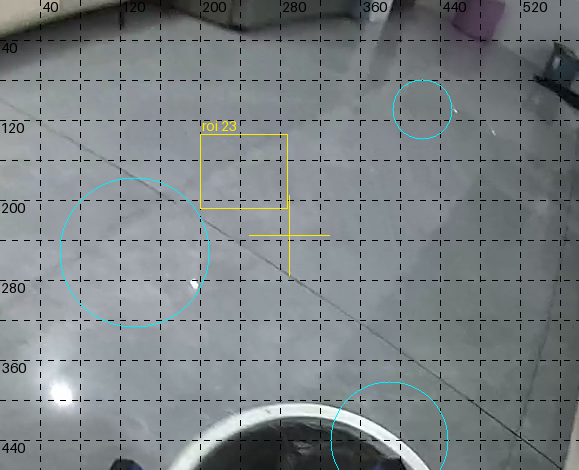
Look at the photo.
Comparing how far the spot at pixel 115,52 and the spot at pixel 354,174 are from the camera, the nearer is the spot at pixel 354,174.
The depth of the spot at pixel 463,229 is 117 cm.
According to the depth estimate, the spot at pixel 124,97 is 126 cm from the camera.
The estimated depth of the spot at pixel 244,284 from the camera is 84 cm.
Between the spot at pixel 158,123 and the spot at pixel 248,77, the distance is 45 cm.
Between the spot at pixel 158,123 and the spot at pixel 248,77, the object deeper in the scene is the spot at pixel 248,77.
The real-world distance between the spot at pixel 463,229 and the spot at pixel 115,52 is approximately 120 cm.
